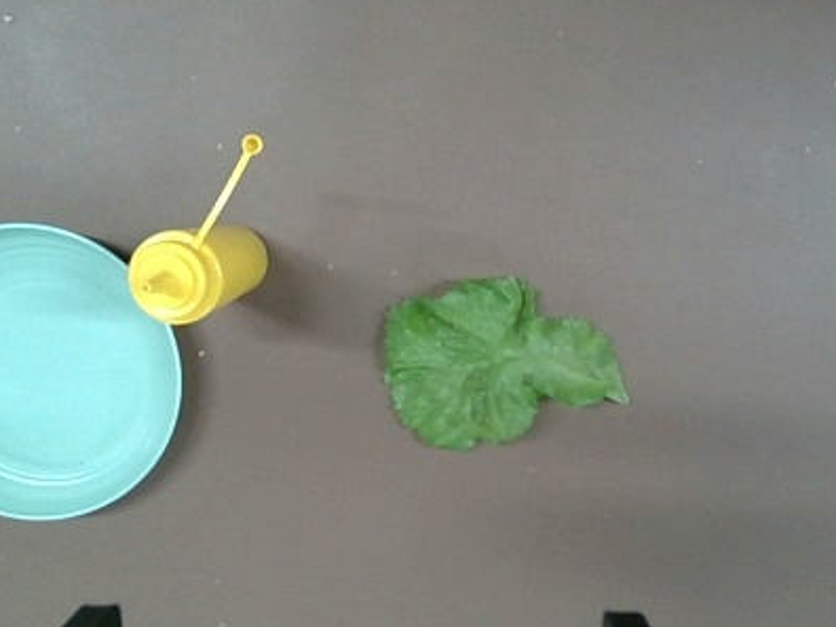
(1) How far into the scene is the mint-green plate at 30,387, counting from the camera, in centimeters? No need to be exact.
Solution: Somewhere near 55 centimeters.
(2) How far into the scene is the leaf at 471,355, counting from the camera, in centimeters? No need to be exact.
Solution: Somewhere near 55 centimeters.
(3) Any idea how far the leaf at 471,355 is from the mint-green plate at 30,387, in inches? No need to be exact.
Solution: Around 12 inches, point to point.
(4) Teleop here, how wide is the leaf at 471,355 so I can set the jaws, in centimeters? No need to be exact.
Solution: About 14 centimeters across.
